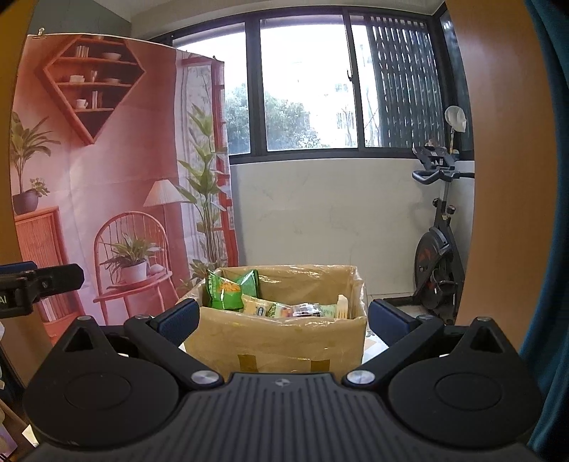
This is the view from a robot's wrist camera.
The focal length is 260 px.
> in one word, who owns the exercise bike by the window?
unknown
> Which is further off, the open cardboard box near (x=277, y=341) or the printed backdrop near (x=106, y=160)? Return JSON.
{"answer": "printed backdrop"}
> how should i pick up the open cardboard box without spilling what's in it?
support it from underneath with both hands and keep it level, since the top is open.
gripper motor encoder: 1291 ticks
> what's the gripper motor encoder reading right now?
the gripper motor encoder reads 1291 ticks.
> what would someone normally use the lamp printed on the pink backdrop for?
a lamp like that is normally used to light up a room.
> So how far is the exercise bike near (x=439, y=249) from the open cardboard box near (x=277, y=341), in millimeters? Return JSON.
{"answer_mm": 1281}
